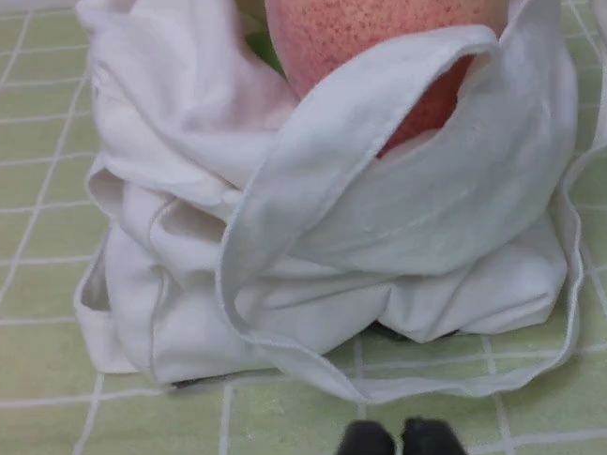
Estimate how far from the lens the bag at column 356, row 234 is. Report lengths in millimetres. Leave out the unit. 235
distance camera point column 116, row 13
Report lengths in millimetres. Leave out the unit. 280
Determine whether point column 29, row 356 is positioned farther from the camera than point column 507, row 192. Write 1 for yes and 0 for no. 1
